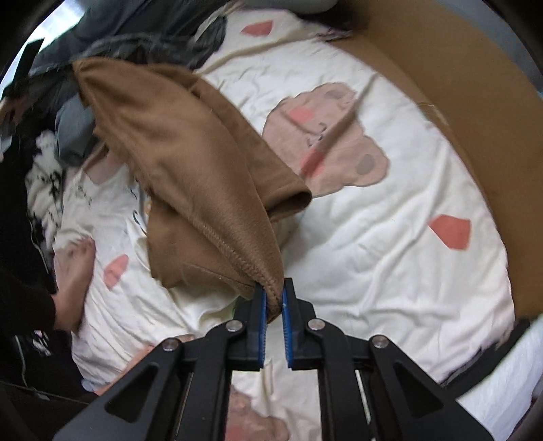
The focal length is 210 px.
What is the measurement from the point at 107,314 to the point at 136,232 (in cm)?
17.6

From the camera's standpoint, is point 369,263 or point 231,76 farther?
point 231,76

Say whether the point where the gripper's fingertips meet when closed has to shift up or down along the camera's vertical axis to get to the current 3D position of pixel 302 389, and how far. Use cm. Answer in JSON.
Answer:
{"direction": "down", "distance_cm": 14.8}

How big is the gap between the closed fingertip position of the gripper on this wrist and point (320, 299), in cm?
10.8

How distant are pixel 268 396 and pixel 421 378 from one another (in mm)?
217

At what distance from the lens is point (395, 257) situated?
0.689 feet

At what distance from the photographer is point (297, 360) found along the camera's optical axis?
0.065m

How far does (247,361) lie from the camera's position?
2.54 inches

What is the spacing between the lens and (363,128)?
0.826ft

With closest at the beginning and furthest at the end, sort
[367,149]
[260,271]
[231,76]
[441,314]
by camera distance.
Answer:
[260,271] → [441,314] → [367,149] → [231,76]

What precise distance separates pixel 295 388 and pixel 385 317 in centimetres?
13.3

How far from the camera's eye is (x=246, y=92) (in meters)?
0.306

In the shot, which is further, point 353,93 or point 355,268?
point 353,93

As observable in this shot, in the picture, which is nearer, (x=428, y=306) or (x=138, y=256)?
(x=428, y=306)

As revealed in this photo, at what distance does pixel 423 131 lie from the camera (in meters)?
0.236

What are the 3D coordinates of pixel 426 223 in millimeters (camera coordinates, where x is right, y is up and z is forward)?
(189, 10, 209)

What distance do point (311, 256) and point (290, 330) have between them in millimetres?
156

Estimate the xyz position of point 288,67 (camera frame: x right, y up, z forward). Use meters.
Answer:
(0.028, 0.309, 0.305)

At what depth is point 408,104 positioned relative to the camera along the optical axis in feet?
0.827

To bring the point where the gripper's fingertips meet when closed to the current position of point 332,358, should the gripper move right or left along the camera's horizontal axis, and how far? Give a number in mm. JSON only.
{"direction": "right", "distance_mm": 19}

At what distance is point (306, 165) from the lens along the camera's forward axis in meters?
0.252

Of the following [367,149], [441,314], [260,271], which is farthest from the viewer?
[367,149]

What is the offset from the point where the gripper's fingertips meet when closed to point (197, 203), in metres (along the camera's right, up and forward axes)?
(-0.051, 0.055, 0.001)

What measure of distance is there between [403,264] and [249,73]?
409 millimetres

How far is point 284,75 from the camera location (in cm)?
30.1

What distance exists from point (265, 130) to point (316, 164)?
0.307ft

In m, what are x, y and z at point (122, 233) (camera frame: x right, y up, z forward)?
(-0.257, -0.004, 0.289)
